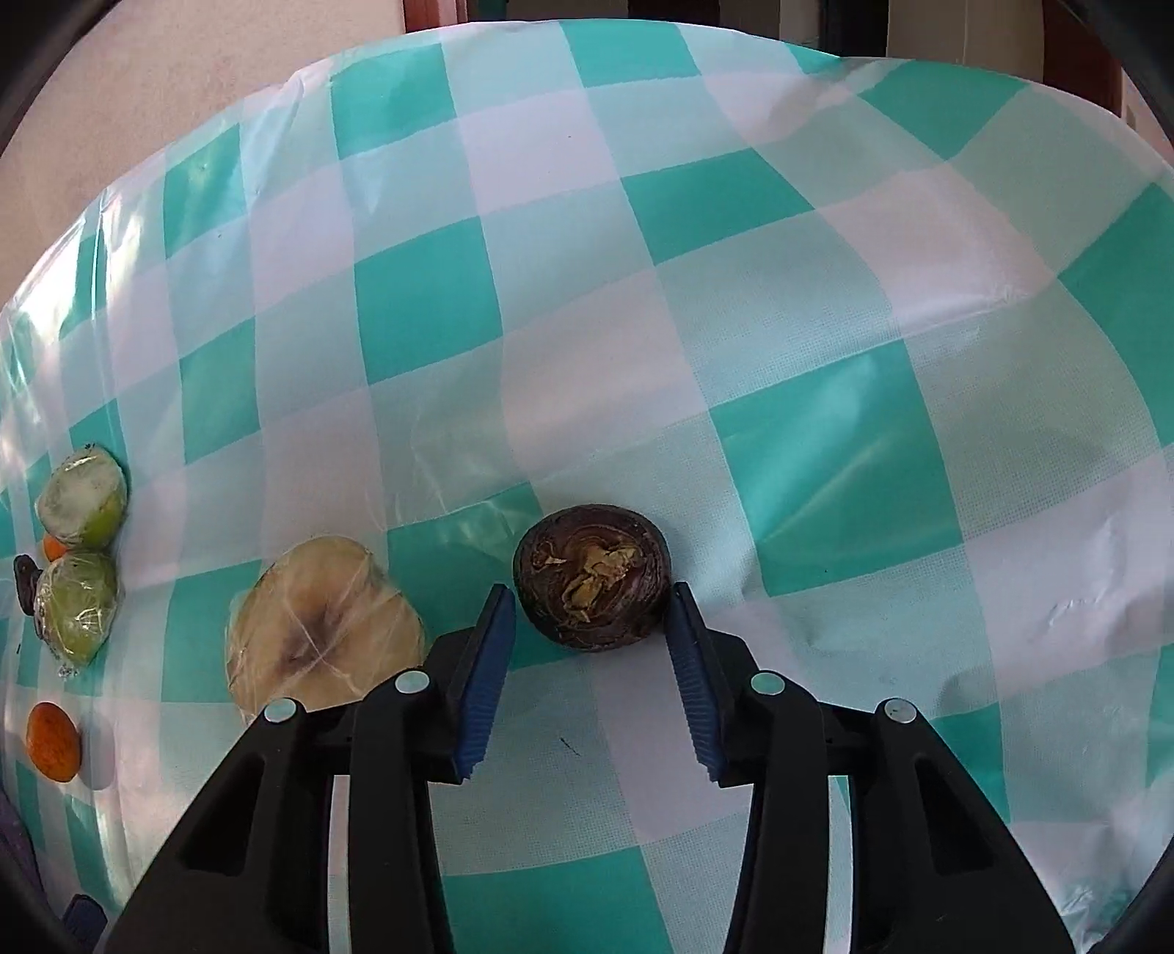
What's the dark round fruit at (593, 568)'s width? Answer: 4.0 cm
